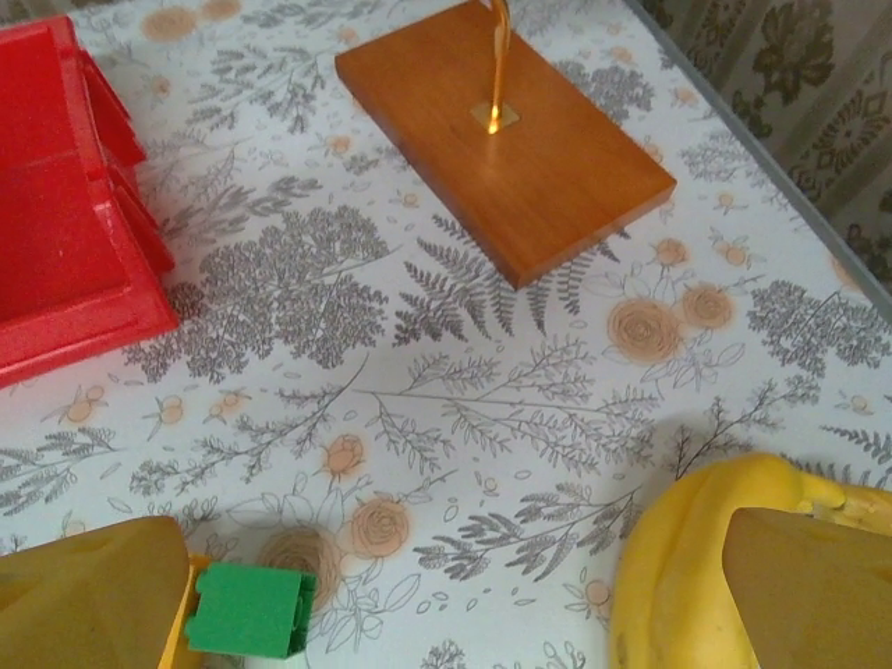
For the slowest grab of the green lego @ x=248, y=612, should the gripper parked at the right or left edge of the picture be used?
right
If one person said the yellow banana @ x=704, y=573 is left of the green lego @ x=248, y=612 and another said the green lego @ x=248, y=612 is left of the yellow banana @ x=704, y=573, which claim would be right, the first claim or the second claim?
the second claim
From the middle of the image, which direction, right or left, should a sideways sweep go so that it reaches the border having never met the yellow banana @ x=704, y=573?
left
